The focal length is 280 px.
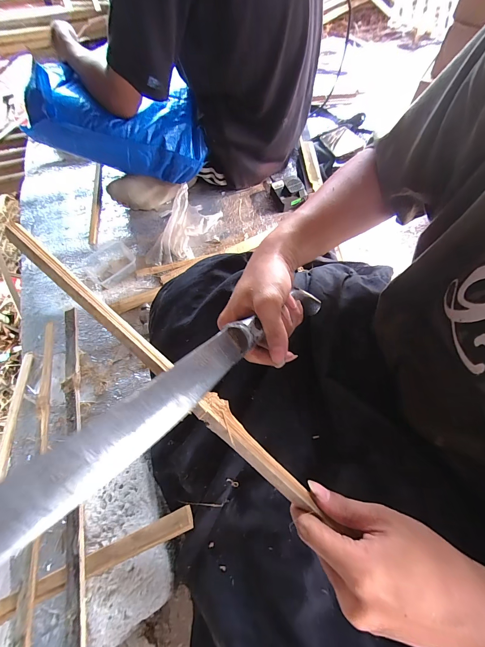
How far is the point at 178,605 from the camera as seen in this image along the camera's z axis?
405 millimetres

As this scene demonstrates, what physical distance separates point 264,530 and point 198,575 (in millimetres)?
101

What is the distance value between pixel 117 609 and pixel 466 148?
1.932 ft

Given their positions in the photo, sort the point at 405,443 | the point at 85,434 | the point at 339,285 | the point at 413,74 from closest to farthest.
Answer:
the point at 85,434
the point at 405,443
the point at 339,285
the point at 413,74

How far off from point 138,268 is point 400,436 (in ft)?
1.974

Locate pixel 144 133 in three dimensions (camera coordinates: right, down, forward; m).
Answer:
(-0.213, -0.411, 0.610)

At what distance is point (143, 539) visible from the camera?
34.6cm

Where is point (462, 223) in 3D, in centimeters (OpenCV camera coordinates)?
(18.1, -8.2, 23.2)

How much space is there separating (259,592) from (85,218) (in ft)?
2.754

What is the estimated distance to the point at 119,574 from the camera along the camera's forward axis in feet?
1.157

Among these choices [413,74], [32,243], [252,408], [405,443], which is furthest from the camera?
[413,74]

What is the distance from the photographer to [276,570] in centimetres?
30.3

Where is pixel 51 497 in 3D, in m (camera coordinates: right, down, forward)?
(-0.112, 0.102, 0.166)

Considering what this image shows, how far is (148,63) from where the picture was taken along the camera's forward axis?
52.7cm

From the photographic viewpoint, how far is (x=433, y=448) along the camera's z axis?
0.980 feet

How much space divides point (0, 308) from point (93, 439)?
132.9cm

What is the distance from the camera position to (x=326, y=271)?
1.407 ft

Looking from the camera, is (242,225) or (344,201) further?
(242,225)

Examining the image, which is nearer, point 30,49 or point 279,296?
point 279,296

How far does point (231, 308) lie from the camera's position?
0.942ft

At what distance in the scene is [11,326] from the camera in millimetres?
1114

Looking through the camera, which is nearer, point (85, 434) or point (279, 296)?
point (85, 434)

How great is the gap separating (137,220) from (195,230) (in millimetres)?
184
